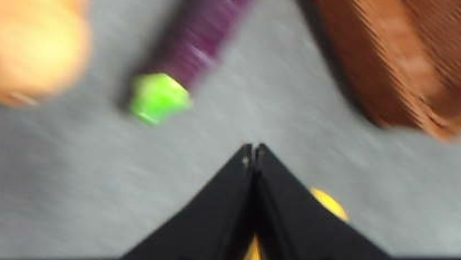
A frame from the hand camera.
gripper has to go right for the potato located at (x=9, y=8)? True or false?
false
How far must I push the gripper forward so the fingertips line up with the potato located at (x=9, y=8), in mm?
Approx. 106 mm.
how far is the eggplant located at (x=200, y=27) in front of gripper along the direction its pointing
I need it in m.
Around 0.185 m to go.
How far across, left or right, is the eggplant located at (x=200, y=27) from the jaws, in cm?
Just about 3.2 cm to the left.
